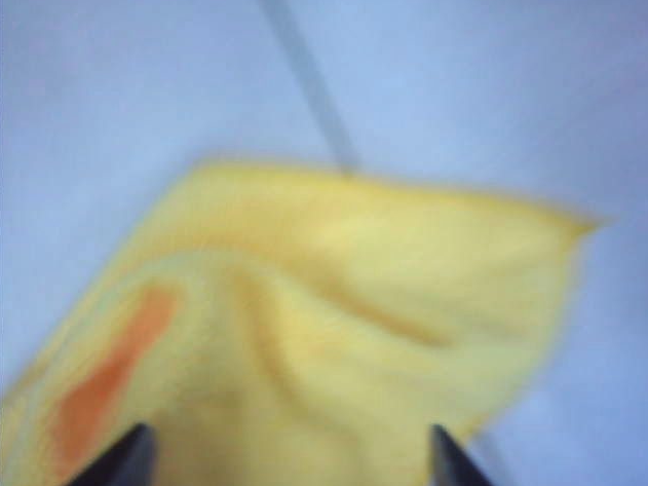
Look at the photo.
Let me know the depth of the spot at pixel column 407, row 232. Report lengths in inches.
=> 6.5 inches.
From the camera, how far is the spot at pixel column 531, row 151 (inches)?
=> 6.6 inches.
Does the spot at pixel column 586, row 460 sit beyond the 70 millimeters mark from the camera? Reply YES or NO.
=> YES.
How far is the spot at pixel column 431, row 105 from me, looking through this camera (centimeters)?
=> 16.7 centimeters.
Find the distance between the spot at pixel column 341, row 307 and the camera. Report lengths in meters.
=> 0.164 meters.
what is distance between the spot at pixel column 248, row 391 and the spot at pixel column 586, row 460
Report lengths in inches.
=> 5.0 inches.
